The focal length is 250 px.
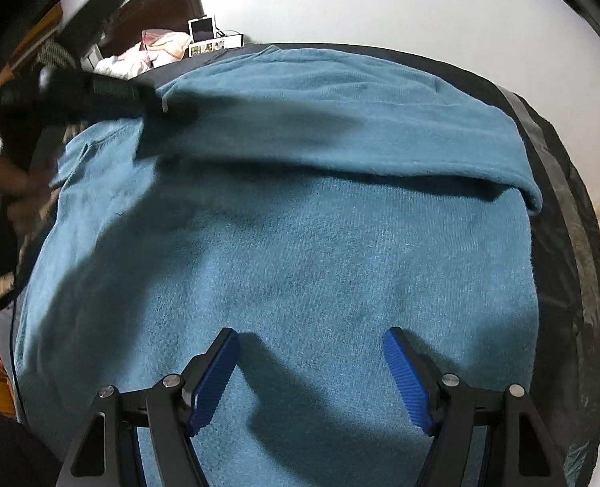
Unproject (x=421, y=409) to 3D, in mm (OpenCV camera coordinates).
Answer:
(40, 54, 60)

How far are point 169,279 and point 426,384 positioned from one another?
0.465ft

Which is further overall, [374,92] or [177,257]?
[374,92]

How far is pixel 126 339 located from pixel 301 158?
165 mm

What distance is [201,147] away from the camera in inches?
7.17

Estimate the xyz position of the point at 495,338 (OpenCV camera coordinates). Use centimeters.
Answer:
(10.5, 4.9, 9.4)

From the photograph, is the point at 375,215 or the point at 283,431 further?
the point at 375,215

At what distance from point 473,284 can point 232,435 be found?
0.150m

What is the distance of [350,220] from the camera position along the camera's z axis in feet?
0.452

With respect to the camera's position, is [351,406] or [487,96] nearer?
[351,406]

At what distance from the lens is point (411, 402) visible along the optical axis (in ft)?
0.229

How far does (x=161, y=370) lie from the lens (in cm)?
10.7

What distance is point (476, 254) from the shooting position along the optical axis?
11.8 centimetres

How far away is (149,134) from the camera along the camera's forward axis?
189 mm

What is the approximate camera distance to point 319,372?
0.334 ft

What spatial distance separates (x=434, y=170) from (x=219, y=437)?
0.198 meters

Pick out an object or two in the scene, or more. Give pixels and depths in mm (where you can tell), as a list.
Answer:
- sweater (348, 245): 130 mm
- frames (212, 37)

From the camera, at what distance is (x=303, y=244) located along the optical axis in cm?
13.3
